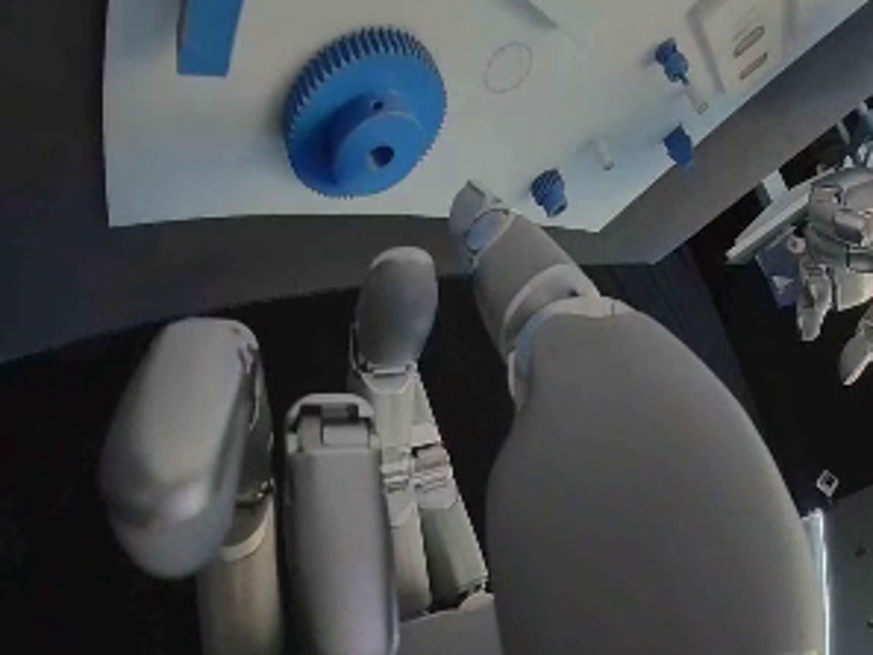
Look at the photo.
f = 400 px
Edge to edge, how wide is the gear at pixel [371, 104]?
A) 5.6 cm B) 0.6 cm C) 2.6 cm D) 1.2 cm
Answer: A) 5.6 cm
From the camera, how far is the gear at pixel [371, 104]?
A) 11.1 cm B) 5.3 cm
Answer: A) 11.1 cm
